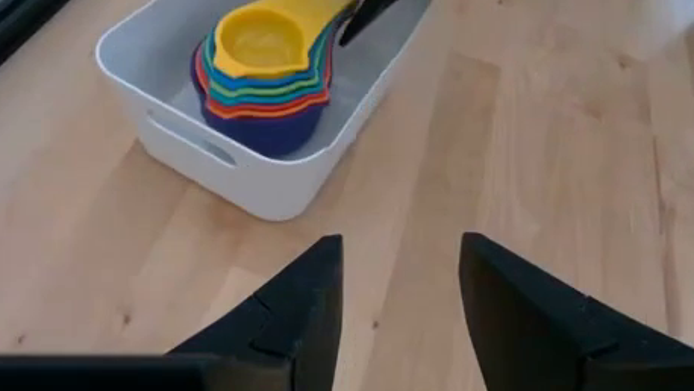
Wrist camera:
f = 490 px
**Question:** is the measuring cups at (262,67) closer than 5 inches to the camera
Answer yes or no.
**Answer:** No.

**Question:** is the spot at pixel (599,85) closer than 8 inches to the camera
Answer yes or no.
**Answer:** No.

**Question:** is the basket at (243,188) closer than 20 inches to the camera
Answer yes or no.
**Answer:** Yes.

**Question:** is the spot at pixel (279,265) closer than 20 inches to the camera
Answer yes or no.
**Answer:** Yes.

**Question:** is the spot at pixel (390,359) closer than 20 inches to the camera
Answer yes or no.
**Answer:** Yes.

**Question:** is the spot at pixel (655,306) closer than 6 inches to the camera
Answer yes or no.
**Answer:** No.

